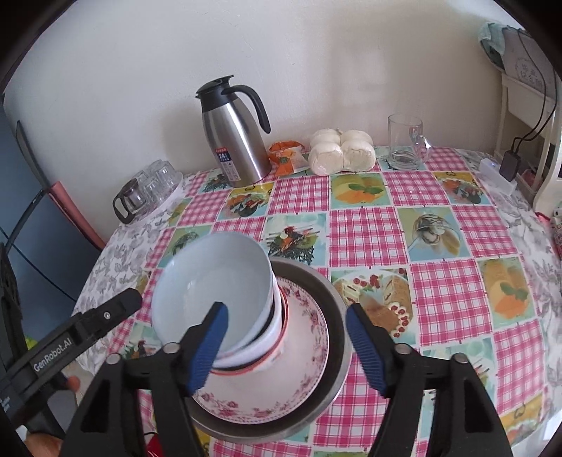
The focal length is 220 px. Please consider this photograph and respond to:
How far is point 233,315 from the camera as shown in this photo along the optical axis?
0.153 meters

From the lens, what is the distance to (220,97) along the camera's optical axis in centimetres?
37.0

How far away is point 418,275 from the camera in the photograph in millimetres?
266

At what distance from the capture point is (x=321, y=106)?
483 millimetres

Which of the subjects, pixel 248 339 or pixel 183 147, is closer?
pixel 248 339

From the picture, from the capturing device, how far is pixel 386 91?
40.8 cm

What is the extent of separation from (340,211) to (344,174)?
124mm

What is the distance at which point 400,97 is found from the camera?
40.8 centimetres

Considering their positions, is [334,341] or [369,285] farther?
[369,285]

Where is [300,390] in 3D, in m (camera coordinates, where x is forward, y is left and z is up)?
(0.181, -0.015, -0.141)

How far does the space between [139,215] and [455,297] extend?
0.813m

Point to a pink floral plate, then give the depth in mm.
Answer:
[302, 359], 212 mm

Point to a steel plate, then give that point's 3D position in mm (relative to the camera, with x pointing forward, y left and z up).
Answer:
(335, 316), at (212, -53, -71)

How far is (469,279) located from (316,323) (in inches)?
9.58

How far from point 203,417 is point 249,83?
0.682 m

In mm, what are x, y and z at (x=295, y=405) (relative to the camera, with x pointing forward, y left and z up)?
(159, -10, -143)

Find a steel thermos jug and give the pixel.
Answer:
(234,137)

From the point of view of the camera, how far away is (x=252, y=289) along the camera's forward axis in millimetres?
164

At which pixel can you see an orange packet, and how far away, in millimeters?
(286, 156), 476 millimeters

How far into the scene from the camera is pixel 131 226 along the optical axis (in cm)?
58.1

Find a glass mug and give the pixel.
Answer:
(406, 142)

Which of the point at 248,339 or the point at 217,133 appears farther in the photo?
the point at 217,133
